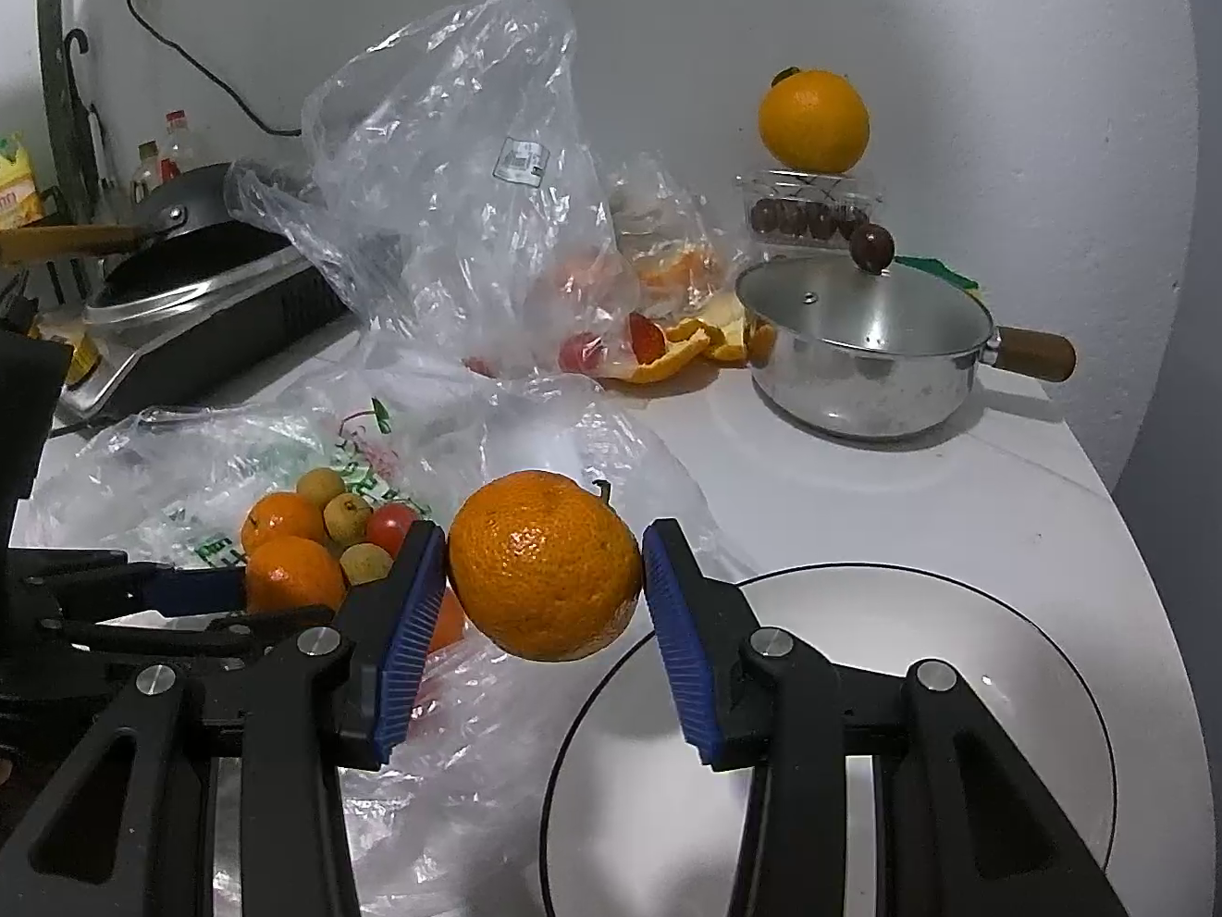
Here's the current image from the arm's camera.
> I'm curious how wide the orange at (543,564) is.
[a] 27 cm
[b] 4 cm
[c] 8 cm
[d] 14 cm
[b]
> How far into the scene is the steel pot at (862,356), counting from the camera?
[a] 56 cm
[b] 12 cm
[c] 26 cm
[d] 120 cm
[c]
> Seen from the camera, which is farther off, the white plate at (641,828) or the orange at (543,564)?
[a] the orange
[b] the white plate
[b]
